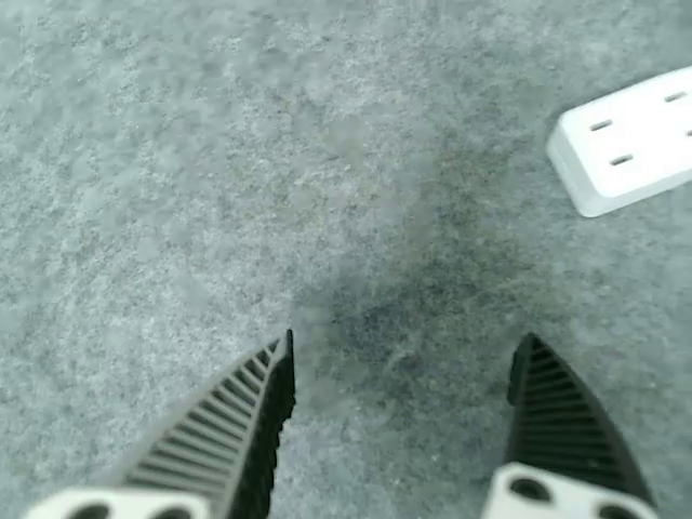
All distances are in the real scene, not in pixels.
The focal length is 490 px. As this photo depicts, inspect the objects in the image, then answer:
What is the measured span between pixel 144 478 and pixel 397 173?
98mm

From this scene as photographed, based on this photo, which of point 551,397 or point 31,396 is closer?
point 551,397

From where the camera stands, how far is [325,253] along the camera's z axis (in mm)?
140

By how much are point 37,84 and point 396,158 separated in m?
0.12

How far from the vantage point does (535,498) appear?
7.2 centimetres

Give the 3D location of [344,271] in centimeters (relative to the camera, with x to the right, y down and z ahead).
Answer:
(0.3, 0.4, 13.8)

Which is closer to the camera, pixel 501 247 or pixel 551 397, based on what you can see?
pixel 551 397

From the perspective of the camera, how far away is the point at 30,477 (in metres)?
0.14

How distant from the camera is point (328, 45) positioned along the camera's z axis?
146 mm

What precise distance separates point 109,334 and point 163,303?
1.9 cm

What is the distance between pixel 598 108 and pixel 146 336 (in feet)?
0.44

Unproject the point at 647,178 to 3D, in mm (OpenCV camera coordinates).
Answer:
(72, -18, 112)

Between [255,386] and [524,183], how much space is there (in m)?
0.09

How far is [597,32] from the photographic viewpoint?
0.14 meters

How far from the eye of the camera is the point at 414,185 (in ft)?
0.46

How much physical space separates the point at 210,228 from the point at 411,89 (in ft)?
0.23

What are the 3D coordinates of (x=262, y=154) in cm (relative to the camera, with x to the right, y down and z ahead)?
(-2.1, -3.0, 14.6)

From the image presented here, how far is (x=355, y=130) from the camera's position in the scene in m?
0.14

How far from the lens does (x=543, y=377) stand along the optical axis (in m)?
0.10

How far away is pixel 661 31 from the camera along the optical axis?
0.13m
